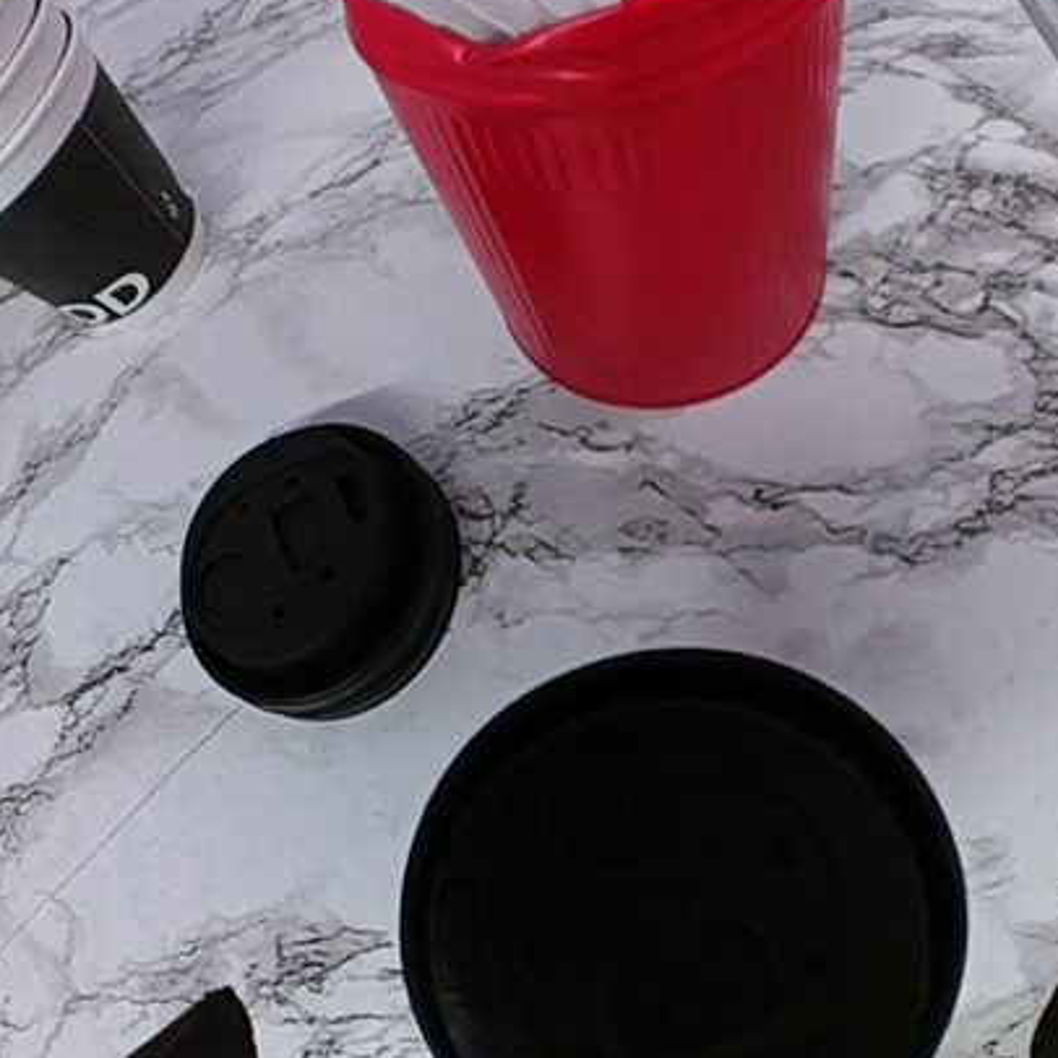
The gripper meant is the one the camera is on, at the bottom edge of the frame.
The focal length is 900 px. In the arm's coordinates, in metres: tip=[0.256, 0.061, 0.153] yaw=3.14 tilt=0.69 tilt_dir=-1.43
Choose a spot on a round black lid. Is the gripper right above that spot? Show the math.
Round black lid: pixel (686, 926)
Where the gripper would land: (667, 1007)
Gap right in the picture: about 0.003 m
Gap up in the picture: about 0.012 m
Picture right, in the arm's axes = (cos(yaw), sin(yaw)) = (cos(3.14), sin(3.14)) = (-1.000, 0.002)
Picture up, in the arm's axes = (-sin(yaw), cos(yaw)) = (-0.002, -1.000)
Move = gap right * picture right + gap up * picture up = 0.003 * (-1.000, 0.002) + 0.012 * (-0.002, -1.000) = (-0.003, -0.012) m
New position = tip + move = (0.256, 0.061) + (-0.003, -0.012) = (0.253, 0.049) m
Distance to move = sqrt((-0.003)^2 + (-0.012)^2) = 0.012 m
Lined up (within 0.02 m)? 0.012 < 0.02, so yes
